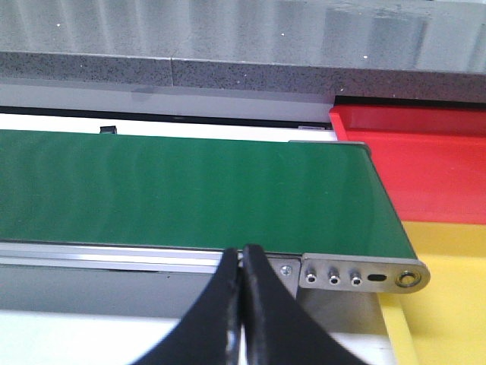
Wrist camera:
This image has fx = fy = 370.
How far am I from the yellow plastic tray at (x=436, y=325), measured at the fingertips? Answer: 227 millimeters
can u tell if the glossy green conveyor belt is left or right of gripper Answer: Right
What's the approach distance from the fingertips to the glossy green conveyor belt? Answer: 169 millimeters
